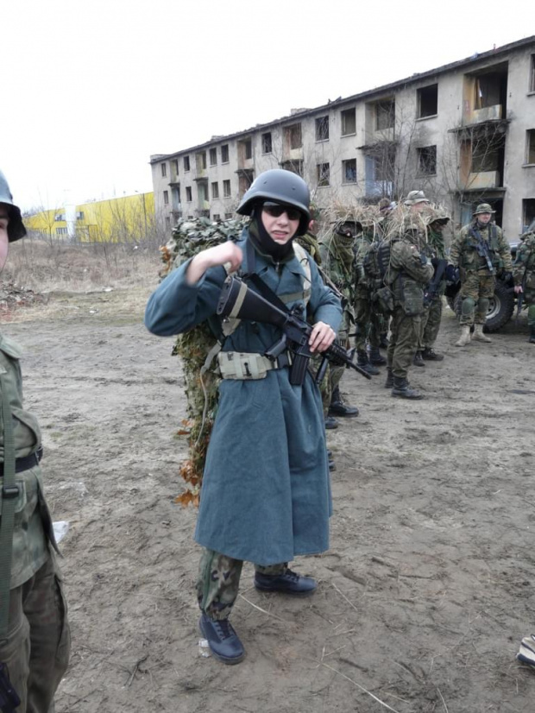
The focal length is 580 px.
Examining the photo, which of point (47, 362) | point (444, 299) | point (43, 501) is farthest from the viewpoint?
point (444, 299)

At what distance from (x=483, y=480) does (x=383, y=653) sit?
80.6 inches

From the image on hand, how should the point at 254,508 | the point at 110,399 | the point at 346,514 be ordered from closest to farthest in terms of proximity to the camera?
the point at 254,508 < the point at 346,514 < the point at 110,399

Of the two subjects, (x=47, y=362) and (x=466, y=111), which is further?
(x=466, y=111)

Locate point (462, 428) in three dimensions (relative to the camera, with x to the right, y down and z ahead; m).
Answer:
(1.78, 0.66, 5.32)

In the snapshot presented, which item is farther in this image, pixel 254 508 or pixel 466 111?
pixel 466 111

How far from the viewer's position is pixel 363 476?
4340 mm

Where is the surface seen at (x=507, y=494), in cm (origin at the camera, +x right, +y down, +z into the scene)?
(165, 95, 399)

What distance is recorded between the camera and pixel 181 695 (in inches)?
91.4

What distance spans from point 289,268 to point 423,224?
4934mm

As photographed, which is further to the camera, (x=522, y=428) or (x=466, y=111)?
(x=466, y=111)

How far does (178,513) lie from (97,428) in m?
2.00

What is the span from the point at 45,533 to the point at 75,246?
28.8m

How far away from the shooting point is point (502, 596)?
113 inches

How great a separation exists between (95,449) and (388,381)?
344 cm

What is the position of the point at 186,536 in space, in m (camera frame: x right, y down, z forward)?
(-0.49, 1.09, 3.53)

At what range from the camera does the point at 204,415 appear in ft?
8.99

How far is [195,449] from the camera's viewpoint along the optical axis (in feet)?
9.16

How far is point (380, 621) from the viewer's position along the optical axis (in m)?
2.74

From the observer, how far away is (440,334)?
934 cm

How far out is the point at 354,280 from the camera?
278 inches

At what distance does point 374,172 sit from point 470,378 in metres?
24.1

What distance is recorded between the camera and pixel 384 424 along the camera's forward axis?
5.50 meters
